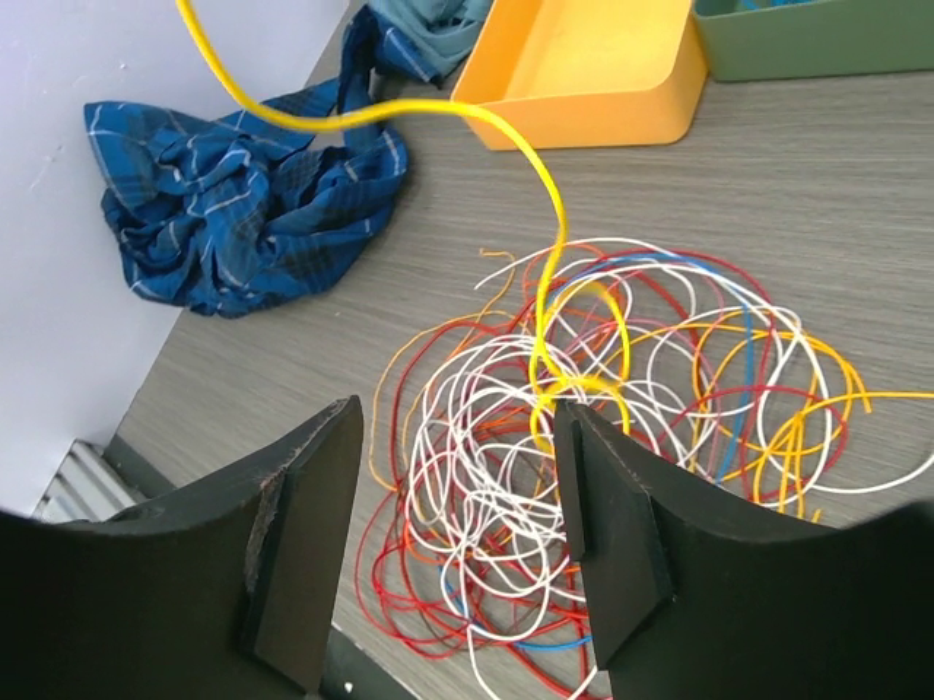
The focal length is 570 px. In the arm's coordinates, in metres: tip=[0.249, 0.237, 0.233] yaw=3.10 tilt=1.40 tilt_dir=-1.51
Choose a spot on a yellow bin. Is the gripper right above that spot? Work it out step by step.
Yellow bin: pixel (578, 72)
Where the gripper would land: (671, 542)
Gap right in the image ≈ -0.009 m
Gap up in the image ≈ 0.377 m
Image right, in the arm's axes = (cos(yaw), sin(yaw)) = (cos(3.10), sin(3.10)) = (-0.999, 0.042)
Image up, in the arm's axes = (-sin(yaw), cos(yaw)) = (-0.042, -0.999)
Move = gap right × image right + gap up × image up = -0.009 × (-0.999, 0.042) + 0.377 × (-0.042, -0.999) = (-0.007, -0.377) m
New position = tip + move = (0.249, 0.237) + (-0.007, -0.377) = (0.242, -0.140) m
Length of the move = √((-0.007)² + (-0.377)²) = 0.377 m
Lined up (within 0.02 m)? 0.377 ≥ 0.02, so no
